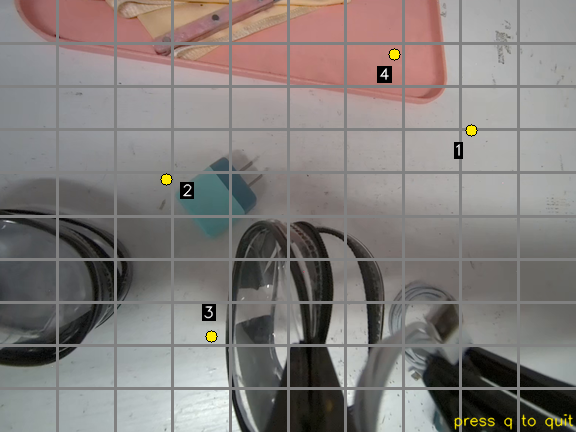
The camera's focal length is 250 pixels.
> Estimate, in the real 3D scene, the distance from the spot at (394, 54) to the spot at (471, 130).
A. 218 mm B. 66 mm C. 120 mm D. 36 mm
C.
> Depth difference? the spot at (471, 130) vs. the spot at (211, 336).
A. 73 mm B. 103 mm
A.
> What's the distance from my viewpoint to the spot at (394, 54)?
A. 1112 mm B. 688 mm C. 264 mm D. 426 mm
C.
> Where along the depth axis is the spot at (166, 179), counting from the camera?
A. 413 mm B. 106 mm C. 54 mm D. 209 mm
D.
